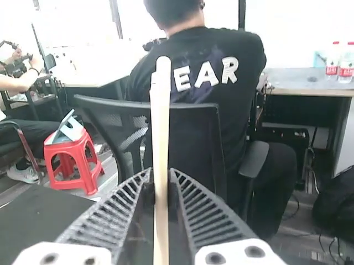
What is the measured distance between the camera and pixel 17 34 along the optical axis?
6.218 feet

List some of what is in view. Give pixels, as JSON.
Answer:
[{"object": "stick", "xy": [162, 111]}]

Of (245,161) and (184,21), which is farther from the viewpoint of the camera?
(245,161)

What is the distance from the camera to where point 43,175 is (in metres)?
1.660

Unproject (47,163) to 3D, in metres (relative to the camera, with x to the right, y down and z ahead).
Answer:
(-0.732, 0.197, 1.460)

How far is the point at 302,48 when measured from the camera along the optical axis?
1442 mm

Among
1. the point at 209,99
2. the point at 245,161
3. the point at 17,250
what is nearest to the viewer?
the point at 17,250

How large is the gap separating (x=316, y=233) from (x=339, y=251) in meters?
0.117

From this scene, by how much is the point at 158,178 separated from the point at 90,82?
175.6cm

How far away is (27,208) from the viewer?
57.8 cm

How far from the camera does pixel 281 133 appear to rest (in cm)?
151.2

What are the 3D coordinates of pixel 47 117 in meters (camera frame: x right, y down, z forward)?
(-0.881, -0.082, 1.765)

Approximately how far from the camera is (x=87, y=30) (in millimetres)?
2109

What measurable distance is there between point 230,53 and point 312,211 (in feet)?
3.456

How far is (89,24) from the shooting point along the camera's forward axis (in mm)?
2098

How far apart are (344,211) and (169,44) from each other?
1008mm

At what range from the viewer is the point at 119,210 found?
0.096 meters

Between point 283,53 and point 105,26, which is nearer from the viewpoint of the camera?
point 283,53
